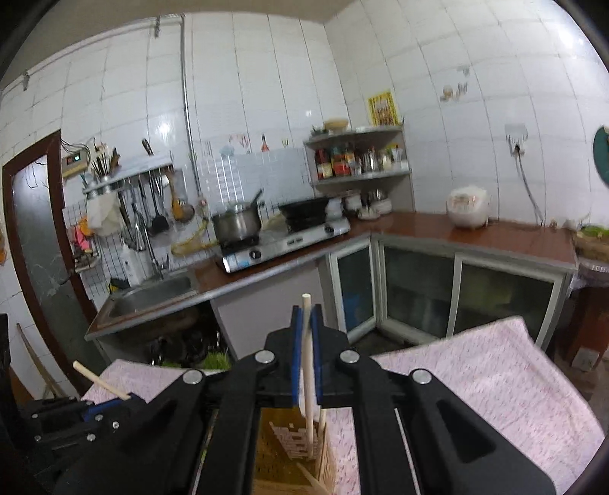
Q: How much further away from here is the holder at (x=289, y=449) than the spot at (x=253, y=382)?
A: approx. 15 cm
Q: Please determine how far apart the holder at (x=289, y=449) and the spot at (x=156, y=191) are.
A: approx. 136 cm
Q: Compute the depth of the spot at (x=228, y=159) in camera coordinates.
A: approx. 139 cm
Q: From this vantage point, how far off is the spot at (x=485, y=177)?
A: approx. 107 cm
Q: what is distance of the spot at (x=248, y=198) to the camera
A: approx. 150 cm
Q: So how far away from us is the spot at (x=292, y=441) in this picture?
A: approx. 21 cm
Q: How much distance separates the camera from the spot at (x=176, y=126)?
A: approx. 116 cm
